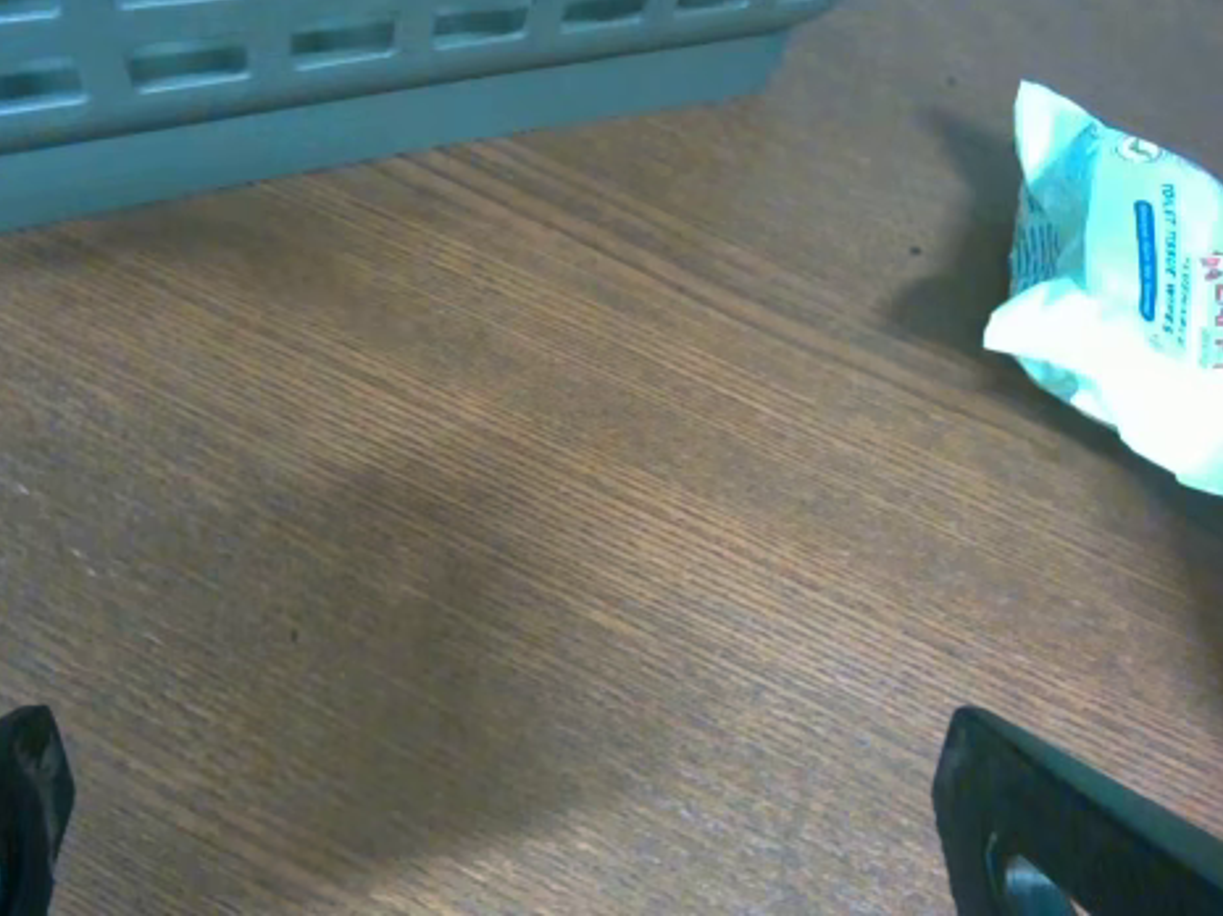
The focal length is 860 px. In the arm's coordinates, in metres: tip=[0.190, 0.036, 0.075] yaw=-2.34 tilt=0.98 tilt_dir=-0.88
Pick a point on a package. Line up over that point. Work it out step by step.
Package: pixel (1111, 322)
Going straight down, the gripper lands at: (432, 840)
Offset right in the picture: about 0.165 m
Offset up in the picture: about 0.121 m
Picture right, in the arm's axes = (cos(yaw), sin(yaw)) = (cos(-2.34), sin(-2.34)) = (-0.696, -0.718)
Picture up, in the arm's axes = (-sin(yaw), cos(yaw)) = (0.718, -0.696)
Move = offset right * picture right + offset up * picture up = 0.165 * (-0.696, -0.718) + 0.121 * (0.718, -0.696) = (-0.028, -0.203) m
Target = tip + move = (0.190, 0.036) + (-0.028, -0.203) = (0.162, -0.167) m
Distance to move = sqrt((-0.028)^2 + (-0.203)^2) = 0.205 m
Lined up to begin with (within 0.02 m)? 0.205 >= 0.02, so no
